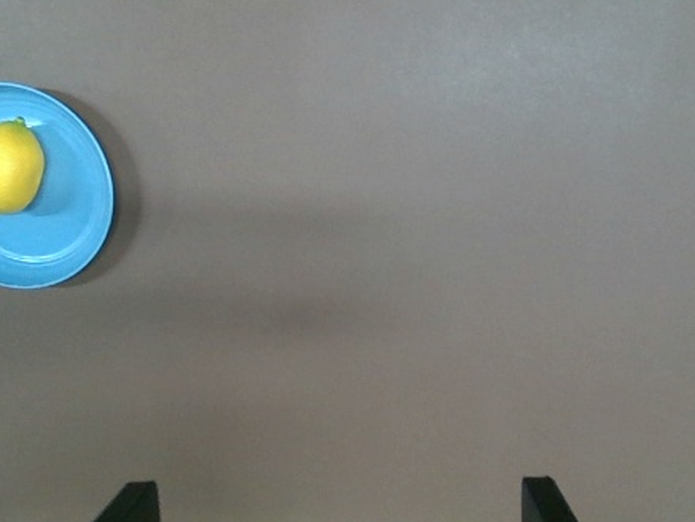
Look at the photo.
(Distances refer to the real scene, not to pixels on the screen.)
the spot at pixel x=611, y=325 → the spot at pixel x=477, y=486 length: 224 mm
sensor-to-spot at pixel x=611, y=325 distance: 606 mm
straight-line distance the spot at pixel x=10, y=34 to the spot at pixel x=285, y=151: 279 mm
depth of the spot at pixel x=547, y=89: 562 mm
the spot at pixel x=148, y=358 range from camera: 655 mm
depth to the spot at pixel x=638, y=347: 609 mm
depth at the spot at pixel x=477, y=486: 656 mm
